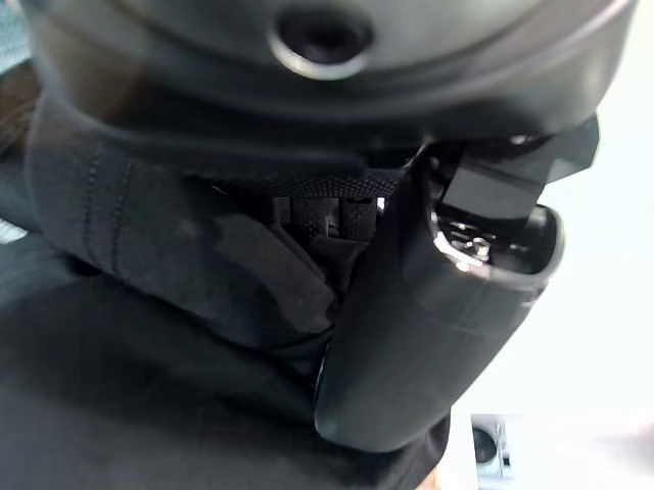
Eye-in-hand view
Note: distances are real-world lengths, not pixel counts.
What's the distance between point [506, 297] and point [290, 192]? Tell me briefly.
The Euclidean distance from point [506, 297] to point [290, 192] measures 2.4 in.
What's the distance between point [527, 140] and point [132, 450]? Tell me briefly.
The Euclidean distance from point [527, 140] to point [132, 450] measures 6.0 in.
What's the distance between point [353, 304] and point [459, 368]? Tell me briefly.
The Euclidean distance from point [353, 304] to point [459, 368] measures 1.3 in.
